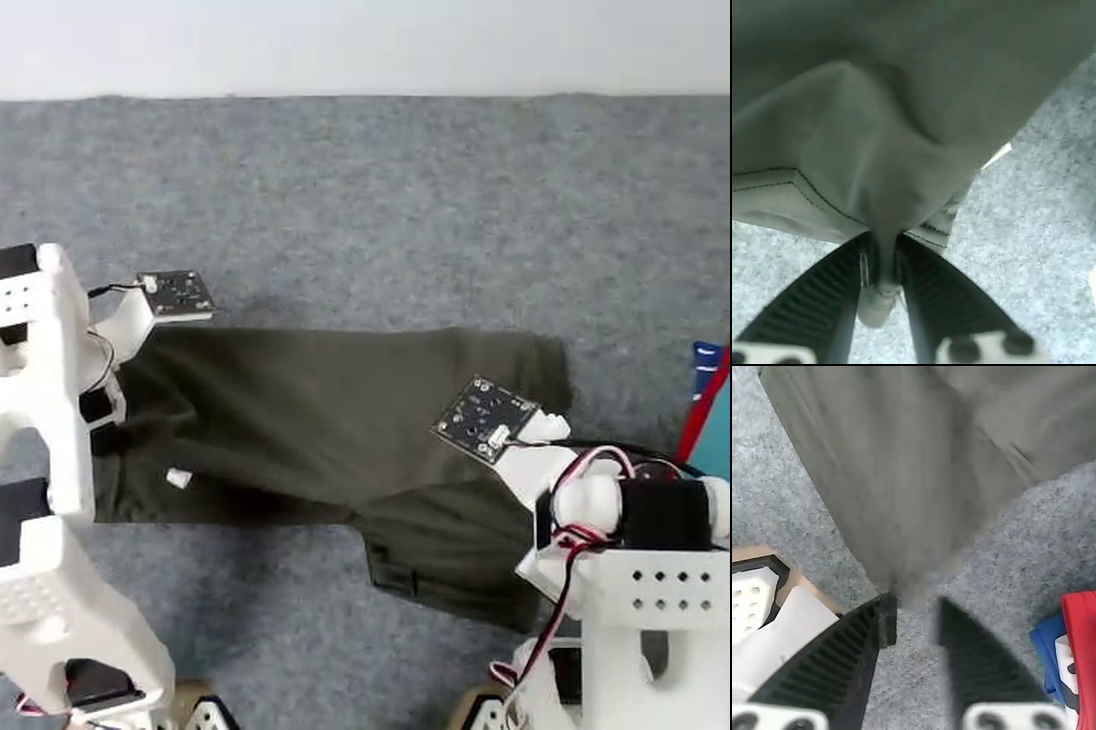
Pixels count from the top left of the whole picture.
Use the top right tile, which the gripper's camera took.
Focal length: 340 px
measured depth of the olive shirt at (884, 114) - 0.135m
distance from camera to the spot at (1043, 264) - 0.207m
the spot at (838, 22) camera depth - 0.119m
the spot at (873, 96) camera range - 0.132m
the spot at (758, 33) or the spot at (774, 276) farther away - the spot at (774, 276)
nearer the camera, the spot at (784, 350) or the spot at (792, 44) - the spot at (784, 350)
